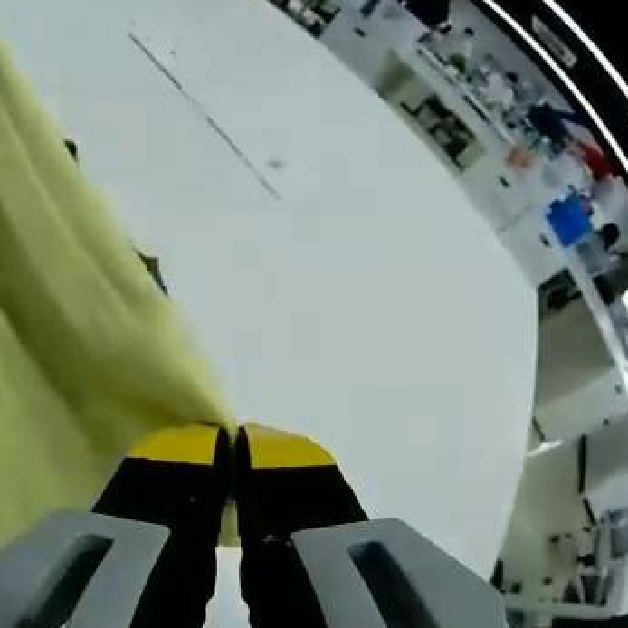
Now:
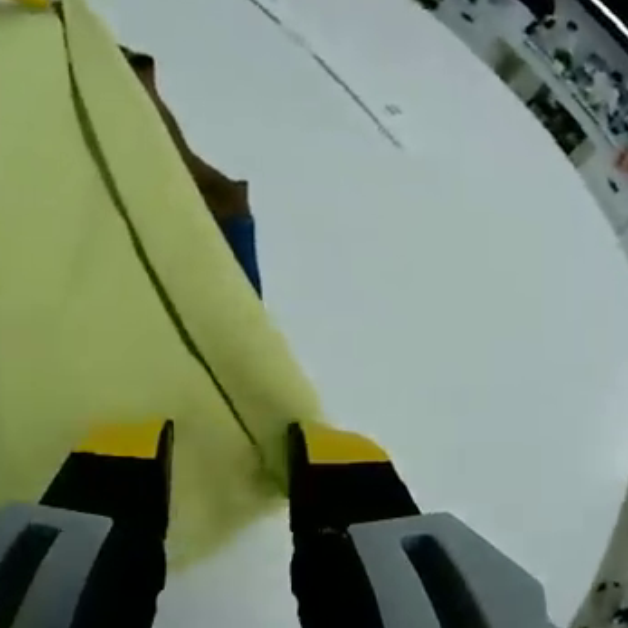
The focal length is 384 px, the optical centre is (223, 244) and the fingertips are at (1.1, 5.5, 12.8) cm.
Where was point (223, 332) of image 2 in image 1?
[154, 352]
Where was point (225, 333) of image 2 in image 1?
[156, 354]
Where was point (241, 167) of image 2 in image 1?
[152, 240]
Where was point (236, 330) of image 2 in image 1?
[166, 348]
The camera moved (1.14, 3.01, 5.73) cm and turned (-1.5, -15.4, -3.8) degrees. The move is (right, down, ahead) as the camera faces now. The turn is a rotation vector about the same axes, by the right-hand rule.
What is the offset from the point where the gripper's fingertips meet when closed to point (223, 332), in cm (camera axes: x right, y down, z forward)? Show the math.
Match in image 1: (154, 352)
Lens distortion: too large to triangulate
Depth ~ 13.9 cm
Right of the camera = (x - centre x) * depth / focal length = (223 - 223) * 13.9 / 384 = 0.0 cm
Down from the camera = (y - centre y) * depth / focal length = (332 - 244) * 13.9 / 384 = 3.2 cm
From the fingertips = (right, down, depth) - fingertips = (0.0, 3.2, 13.9) - (1.1, 5.5, 12.8) = (-1.1, -2.3, 1.1) cm
Is that point where the fingertips would close? no
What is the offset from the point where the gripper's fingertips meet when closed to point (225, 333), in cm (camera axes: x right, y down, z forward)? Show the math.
Match in image 1: (156, 354)
Lens distortion: too large to triangulate
Depth ~ 13.9 cm
Right of the camera = (x - centre x) * depth / focal length = (225 - 223) * 13.9 / 384 = 0.1 cm
Down from the camera = (y - centre y) * depth / focal length = (333 - 244) * 13.9 / 384 = 3.2 cm
From the fingertips = (right, down, depth) - fingertips = (0.1, 3.2, 13.9) - (1.1, 5.5, 12.8) = (-1.0, -2.3, 1.1) cm
Is that point where the fingertips would close? no
